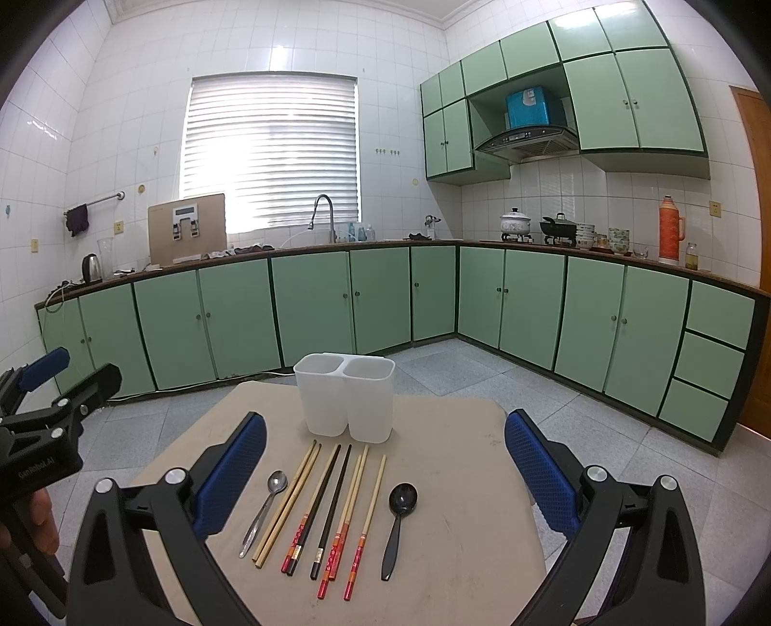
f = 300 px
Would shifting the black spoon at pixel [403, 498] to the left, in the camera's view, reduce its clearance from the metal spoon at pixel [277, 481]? Yes
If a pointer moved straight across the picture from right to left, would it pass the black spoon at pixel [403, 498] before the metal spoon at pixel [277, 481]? Yes
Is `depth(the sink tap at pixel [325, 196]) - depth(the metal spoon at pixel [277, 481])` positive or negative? Positive
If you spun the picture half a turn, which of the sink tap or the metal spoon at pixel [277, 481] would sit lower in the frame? The sink tap
